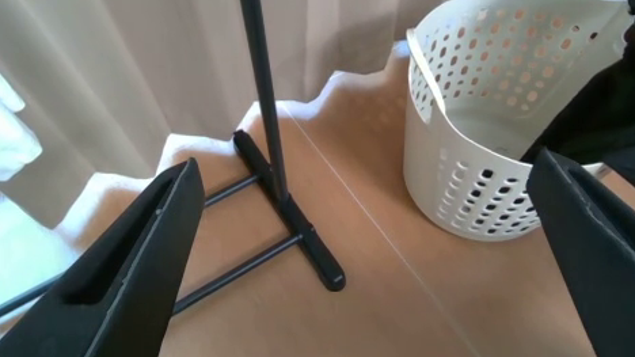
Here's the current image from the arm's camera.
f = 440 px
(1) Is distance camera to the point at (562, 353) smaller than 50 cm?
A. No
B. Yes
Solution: A. No
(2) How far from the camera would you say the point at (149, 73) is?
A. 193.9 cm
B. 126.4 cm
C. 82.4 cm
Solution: C. 82.4 cm
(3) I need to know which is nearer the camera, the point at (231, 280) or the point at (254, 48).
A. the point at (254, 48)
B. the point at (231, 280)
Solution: A. the point at (254, 48)
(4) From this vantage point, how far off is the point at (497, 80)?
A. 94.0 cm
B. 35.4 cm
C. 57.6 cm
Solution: A. 94.0 cm
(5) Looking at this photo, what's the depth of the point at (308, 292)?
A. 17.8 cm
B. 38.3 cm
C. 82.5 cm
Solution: C. 82.5 cm
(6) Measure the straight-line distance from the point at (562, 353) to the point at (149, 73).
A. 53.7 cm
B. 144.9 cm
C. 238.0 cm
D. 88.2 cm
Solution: D. 88.2 cm
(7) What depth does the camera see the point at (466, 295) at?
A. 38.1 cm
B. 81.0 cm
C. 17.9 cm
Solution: B. 81.0 cm
